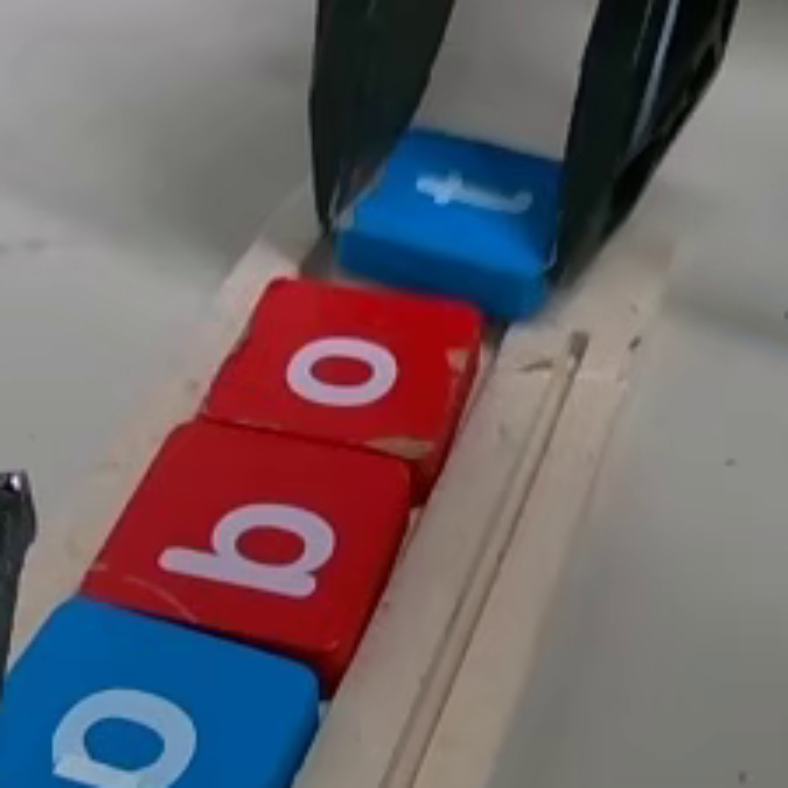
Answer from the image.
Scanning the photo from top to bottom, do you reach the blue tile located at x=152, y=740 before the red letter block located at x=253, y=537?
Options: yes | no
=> no
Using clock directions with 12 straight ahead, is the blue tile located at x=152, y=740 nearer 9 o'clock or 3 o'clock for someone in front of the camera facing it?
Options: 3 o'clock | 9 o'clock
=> 3 o'clock
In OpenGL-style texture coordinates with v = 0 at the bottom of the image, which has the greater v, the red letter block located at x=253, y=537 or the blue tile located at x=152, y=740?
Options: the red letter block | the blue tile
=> the red letter block
